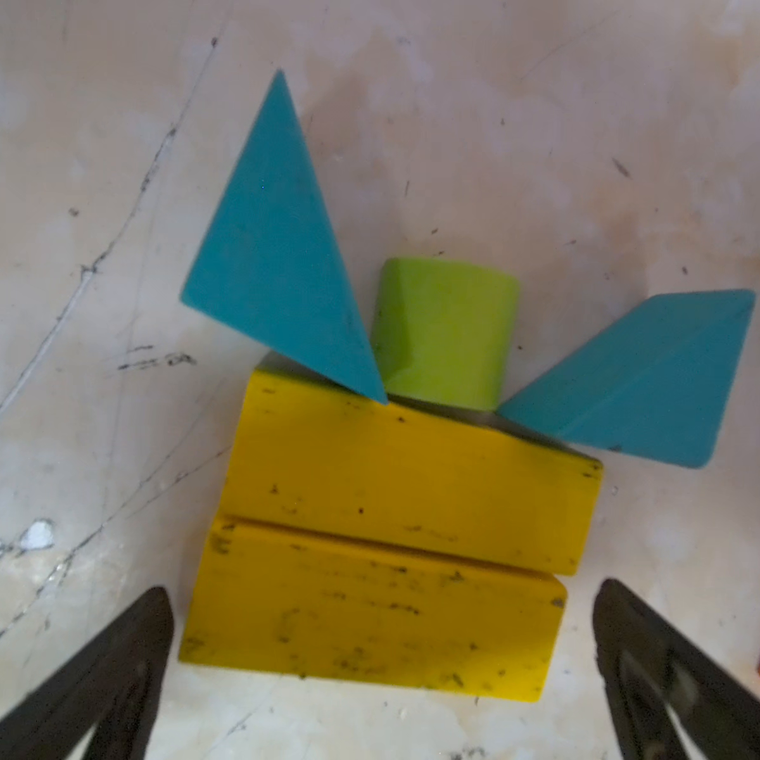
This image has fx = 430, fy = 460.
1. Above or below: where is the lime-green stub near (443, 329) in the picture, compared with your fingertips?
In the picture, the lime-green stub near (443, 329) is above the fingertips.
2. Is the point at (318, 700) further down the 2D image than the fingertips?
Yes.
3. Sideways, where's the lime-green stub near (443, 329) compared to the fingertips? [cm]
1.5 cm to the right or so.
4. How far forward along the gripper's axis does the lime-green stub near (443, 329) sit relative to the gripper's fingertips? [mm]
Roughly 27 mm ahead of the tips.
